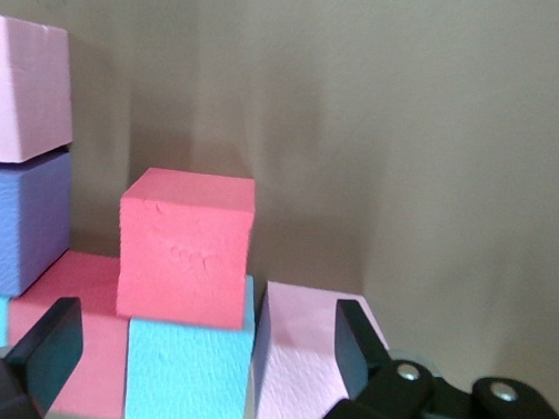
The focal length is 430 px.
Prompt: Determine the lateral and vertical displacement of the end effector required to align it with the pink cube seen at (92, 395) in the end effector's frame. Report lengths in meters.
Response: 0.060 meters left / 0.057 meters down

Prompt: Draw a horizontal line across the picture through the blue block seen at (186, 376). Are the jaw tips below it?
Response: no

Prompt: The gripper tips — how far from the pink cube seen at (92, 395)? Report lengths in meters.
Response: around 0.092 meters

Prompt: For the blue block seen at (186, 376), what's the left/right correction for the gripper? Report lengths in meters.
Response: 0.014 meters left

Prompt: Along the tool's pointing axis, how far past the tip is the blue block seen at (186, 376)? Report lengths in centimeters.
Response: around 3.9 centimeters

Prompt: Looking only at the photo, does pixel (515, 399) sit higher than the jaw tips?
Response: no

